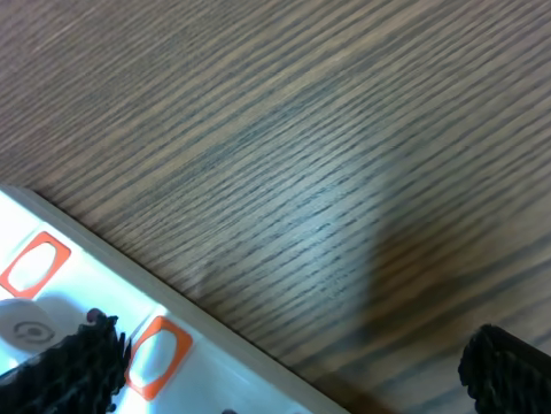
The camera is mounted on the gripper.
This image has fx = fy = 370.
* **wooden desk position in the image:** (400, 138)
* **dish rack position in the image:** dish rack not found
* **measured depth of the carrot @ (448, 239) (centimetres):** not in this picture
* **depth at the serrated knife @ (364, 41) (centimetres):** not visible
* **pixel (520, 224) depth value (centimetres):** 12.3
* **pixel (346, 133)–pixel (320, 196) distance (centimetres):** 2.6
